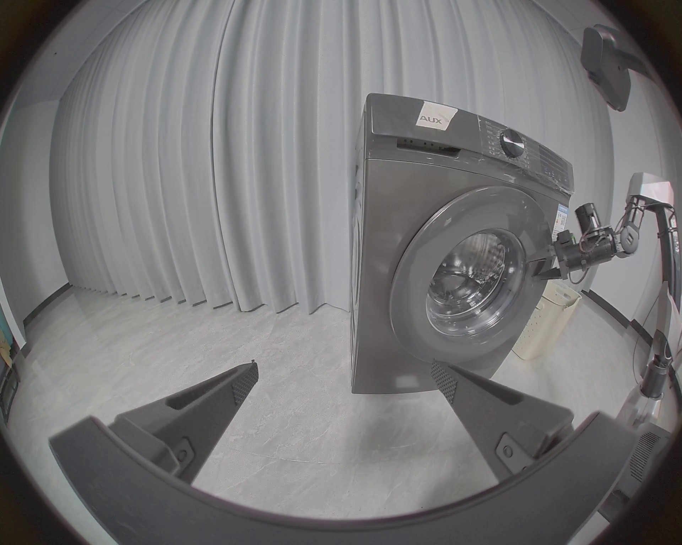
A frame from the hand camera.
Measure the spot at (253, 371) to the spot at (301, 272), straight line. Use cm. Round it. 86 cm
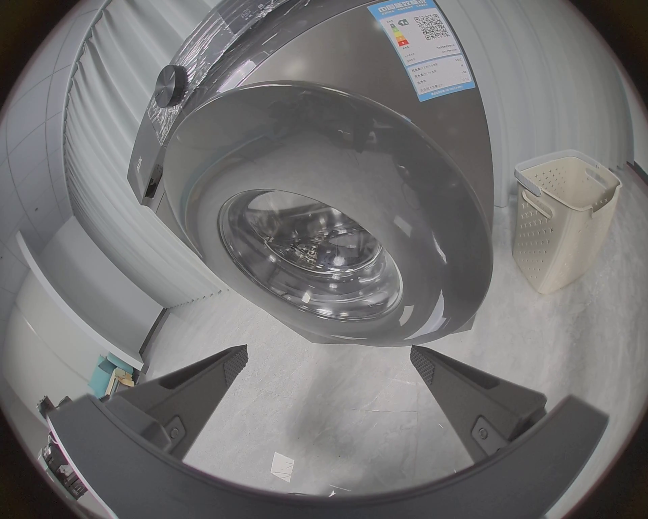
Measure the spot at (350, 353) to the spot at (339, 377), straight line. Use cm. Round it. 10 cm
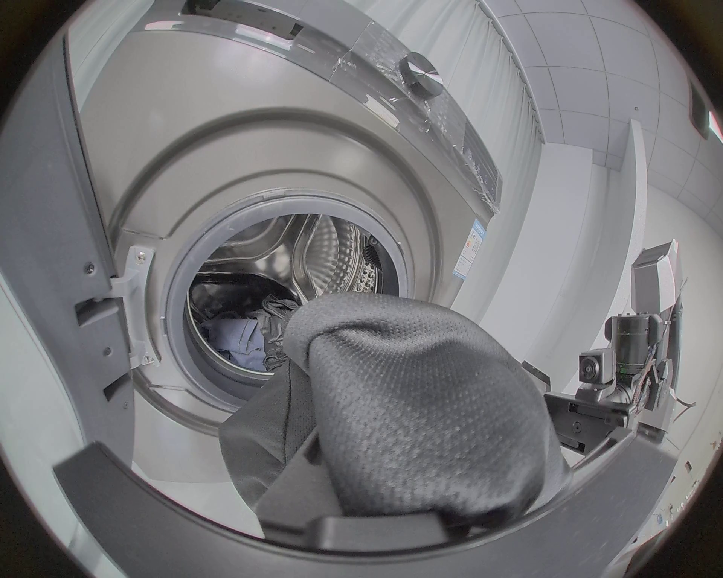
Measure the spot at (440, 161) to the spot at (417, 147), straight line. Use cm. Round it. 4 cm
